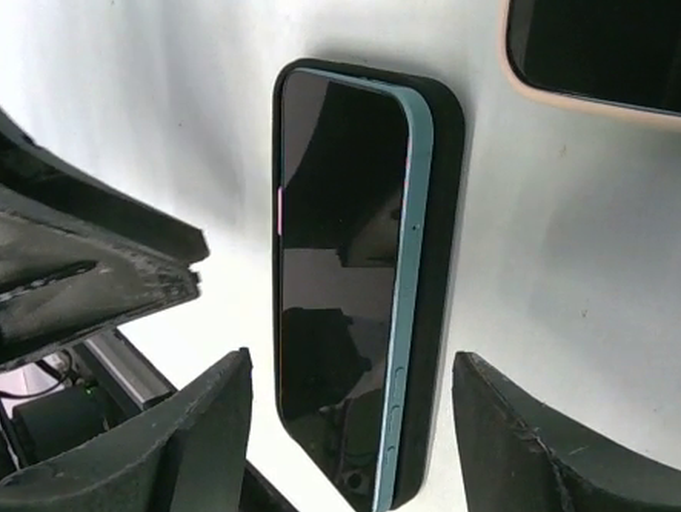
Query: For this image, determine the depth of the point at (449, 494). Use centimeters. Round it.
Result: Around 20 cm.
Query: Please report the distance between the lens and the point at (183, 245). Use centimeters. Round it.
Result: Around 25 cm.
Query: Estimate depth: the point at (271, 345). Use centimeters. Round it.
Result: Around 27 cm.
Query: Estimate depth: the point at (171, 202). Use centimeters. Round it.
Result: Around 32 cm.
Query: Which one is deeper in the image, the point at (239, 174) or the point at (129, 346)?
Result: The point at (129, 346).
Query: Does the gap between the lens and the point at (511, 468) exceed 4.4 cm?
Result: Yes.
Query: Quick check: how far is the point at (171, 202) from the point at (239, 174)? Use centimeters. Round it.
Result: Around 7 cm.
